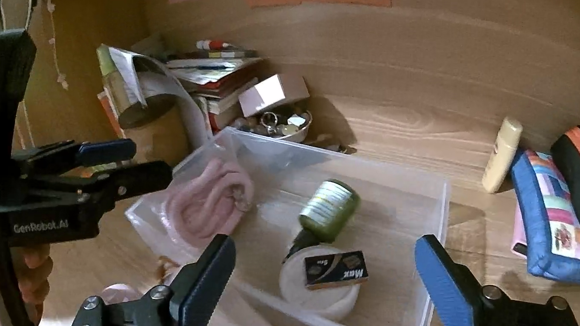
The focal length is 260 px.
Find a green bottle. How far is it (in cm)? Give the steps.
Position in the image: (328, 207)
Opposite edges: (300, 212), (336, 237)
Span in the image = √((336 − 300)² + (237 − 212)²) = 44 px
True span ≈ 3.9 cm
Distance from the camera = focal length × true span / span in the image = 260 × 3.9 / 44 = 23.0 cm
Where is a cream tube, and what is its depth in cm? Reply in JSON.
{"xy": [503, 155], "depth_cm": 26.9}
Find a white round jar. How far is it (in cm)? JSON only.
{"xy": [320, 296], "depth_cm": 18.4}
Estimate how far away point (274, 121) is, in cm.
34.2
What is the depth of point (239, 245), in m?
0.260
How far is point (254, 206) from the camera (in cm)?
30.3
